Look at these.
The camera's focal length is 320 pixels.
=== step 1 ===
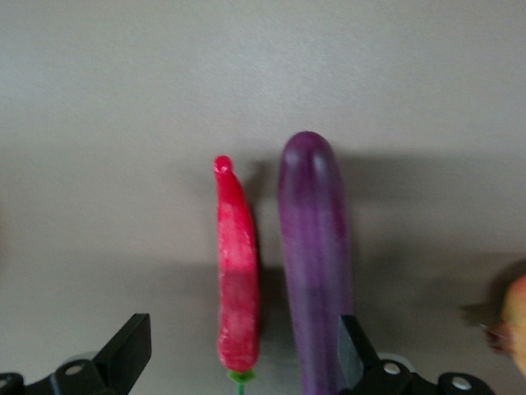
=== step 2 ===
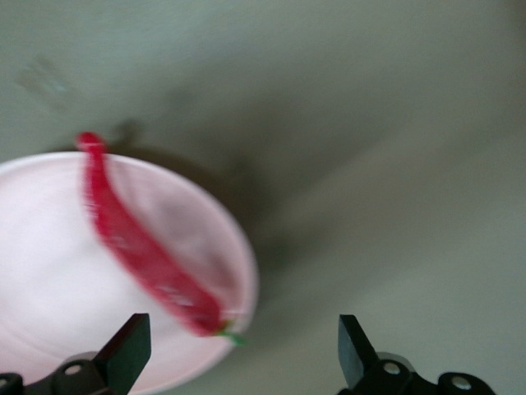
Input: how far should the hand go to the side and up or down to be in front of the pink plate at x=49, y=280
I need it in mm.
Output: Left by 143 millimetres and up by 0 millimetres.
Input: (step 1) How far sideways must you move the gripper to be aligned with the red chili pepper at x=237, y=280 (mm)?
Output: Left by 9 millimetres.
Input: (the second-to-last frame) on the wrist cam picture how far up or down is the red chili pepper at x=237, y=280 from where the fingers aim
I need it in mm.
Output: Up by 3 millimetres.
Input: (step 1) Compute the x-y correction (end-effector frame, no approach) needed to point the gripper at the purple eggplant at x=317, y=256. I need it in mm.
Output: Right by 40 millimetres and up by 28 millimetres.
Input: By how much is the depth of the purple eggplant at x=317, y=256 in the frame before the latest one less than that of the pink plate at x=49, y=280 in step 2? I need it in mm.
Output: 39 millimetres.
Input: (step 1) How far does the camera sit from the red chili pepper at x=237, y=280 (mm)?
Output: ~218 millimetres.
